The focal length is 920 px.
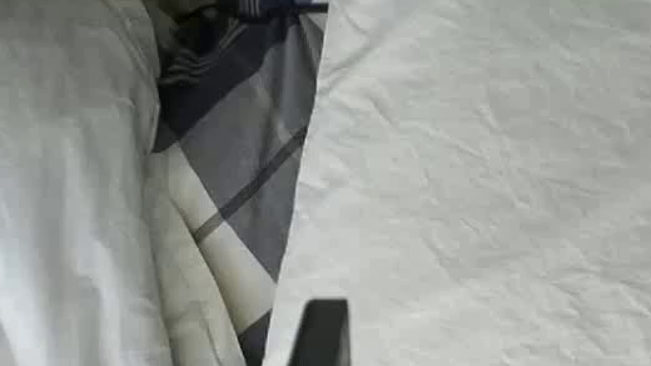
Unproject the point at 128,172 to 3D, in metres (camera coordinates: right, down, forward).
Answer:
(-0.141, -0.007, 0.683)

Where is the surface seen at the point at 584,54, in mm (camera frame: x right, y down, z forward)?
(165, -82, 577)

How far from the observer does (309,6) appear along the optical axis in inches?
27.28

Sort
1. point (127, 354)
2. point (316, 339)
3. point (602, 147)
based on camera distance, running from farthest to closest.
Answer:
point (127, 354) → point (602, 147) → point (316, 339)

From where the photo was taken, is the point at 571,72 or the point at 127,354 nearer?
the point at 571,72

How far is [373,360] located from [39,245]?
0.811 ft

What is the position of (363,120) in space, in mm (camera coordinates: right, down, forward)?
(26, -40, 602)

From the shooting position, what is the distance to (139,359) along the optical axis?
0.65 metres

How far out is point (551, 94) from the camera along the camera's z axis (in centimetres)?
57.8

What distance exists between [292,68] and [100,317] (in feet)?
0.74

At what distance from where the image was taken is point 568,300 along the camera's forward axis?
22.31 inches

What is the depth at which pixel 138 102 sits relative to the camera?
0.71 metres

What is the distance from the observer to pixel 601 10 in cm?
57.9

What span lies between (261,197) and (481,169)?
0.18 meters

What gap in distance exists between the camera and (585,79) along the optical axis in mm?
576

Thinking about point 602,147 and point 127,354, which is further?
point 127,354

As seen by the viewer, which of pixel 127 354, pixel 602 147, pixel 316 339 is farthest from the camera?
pixel 127 354

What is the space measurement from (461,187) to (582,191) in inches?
3.03

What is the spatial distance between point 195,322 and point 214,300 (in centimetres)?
2.1

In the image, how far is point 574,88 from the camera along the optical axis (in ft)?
1.89

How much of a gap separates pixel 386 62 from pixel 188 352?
0.26 metres

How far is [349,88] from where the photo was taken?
60.7cm
